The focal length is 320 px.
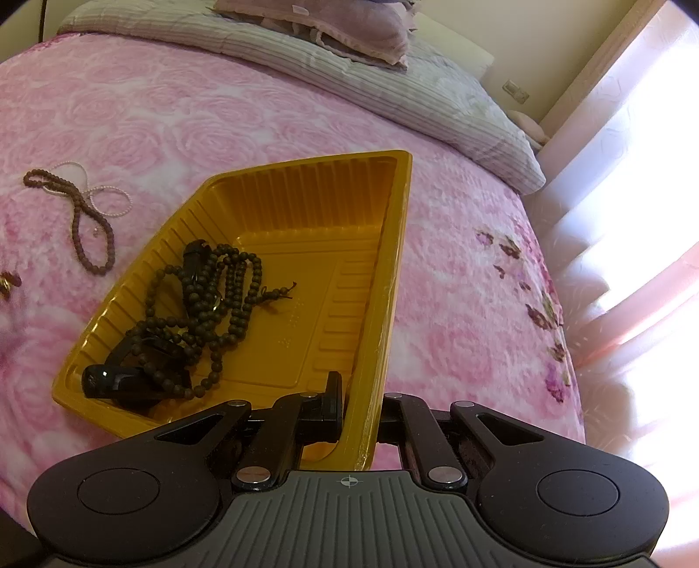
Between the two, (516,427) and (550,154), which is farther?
(550,154)

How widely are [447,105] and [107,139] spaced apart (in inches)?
26.60

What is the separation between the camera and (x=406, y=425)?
0.08 m

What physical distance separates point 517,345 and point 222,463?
42.4cm

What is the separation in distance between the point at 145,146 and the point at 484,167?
747 mm

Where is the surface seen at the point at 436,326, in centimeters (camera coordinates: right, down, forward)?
(9.9, 2.7, 35.9)

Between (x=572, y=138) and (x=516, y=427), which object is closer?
(x=516, y=427)

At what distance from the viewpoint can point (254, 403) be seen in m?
0.19

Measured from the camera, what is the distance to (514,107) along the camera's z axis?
1.60m

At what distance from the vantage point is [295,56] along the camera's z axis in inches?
21.49

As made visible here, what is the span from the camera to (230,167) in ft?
1.25

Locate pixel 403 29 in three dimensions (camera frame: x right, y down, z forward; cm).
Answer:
(13.0, -64.4, 56.3)

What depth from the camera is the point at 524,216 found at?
0.69 meters

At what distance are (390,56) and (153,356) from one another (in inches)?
28.78

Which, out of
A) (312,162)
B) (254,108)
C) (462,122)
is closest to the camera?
(312,162)

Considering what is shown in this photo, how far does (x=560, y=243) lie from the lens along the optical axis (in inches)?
46.58

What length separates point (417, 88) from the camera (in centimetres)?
60.5

